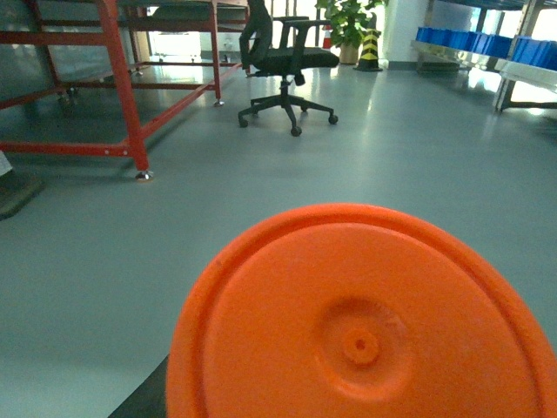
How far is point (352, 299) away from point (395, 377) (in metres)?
0.019

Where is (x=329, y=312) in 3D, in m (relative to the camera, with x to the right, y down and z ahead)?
(0.010, 0.022, 0.082)

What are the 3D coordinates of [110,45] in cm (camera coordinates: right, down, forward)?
(-62.5, -61.7, 124.8)

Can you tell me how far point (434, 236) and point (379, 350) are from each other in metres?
0.029

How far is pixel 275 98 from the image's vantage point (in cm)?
225.0

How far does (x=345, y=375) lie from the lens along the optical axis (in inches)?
3.08

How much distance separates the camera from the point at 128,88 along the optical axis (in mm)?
1350

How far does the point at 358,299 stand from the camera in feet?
0.270

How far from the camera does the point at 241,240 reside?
86 mm

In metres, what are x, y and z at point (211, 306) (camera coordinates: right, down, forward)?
(-0.017, 0.021, 0.083)

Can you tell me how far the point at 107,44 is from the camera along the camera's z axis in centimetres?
124.7

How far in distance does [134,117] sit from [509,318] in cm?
154.2

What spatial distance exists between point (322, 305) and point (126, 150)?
157.9 centimetres

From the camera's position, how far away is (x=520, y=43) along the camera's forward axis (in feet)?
7.389

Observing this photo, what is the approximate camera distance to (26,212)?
4.269 feet

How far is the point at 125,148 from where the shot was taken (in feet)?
4.839

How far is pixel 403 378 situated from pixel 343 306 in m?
0.020
